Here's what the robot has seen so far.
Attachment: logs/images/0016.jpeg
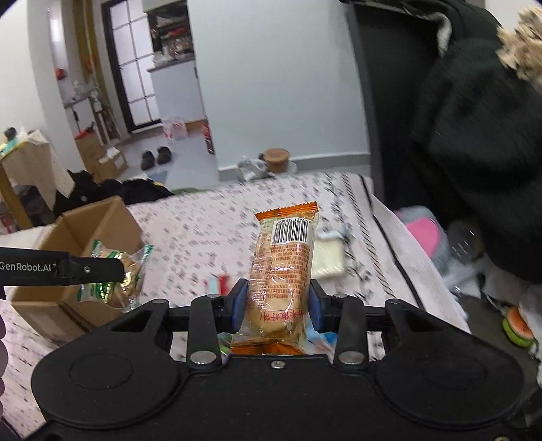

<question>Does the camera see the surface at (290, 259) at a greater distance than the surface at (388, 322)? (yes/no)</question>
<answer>Yes</answer>
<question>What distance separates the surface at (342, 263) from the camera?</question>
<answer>10.5 inches</answer>
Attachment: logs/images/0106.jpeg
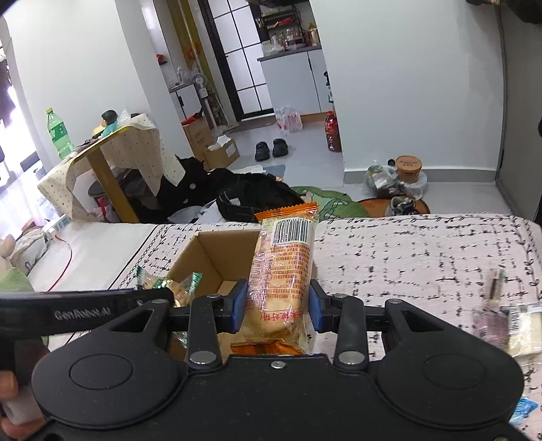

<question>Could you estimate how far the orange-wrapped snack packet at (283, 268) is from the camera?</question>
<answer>5.2 inches</answer>
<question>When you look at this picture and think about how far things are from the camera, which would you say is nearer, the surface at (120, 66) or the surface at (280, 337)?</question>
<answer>The surface at (280, 337)</answer>
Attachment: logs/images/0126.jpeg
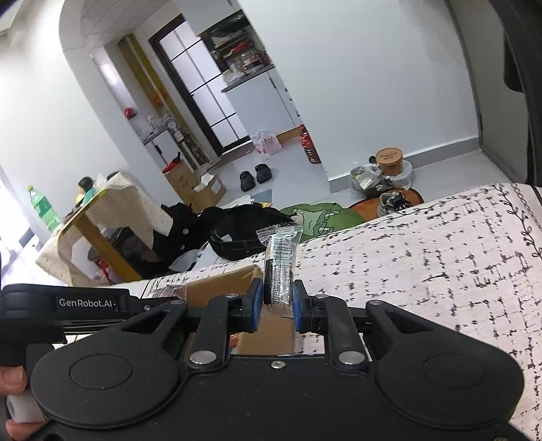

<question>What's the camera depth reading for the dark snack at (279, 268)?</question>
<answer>5.2 inches</answer>
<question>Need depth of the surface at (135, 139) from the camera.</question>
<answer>58.8 inches</answer>
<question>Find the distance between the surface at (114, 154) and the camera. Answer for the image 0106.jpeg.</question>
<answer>43.5 inches</answer>
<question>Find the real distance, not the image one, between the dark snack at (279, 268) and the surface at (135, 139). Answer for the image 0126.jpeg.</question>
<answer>70.8 inches</answer>
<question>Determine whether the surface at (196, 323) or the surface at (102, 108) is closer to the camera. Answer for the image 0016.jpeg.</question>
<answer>The surface at (196, 323)</answer>
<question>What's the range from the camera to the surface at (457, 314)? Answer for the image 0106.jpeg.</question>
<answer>8.7 inches</answer>
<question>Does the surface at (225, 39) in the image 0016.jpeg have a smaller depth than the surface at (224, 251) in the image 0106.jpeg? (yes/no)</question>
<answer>No</answer>
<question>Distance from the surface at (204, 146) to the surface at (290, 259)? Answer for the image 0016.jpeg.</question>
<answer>76.2 inches</answer>
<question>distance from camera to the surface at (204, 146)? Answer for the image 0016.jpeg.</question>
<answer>73.5 inches</answer>
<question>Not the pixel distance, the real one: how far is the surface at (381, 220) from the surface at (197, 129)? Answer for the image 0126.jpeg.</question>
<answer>119.1 inches</answer>
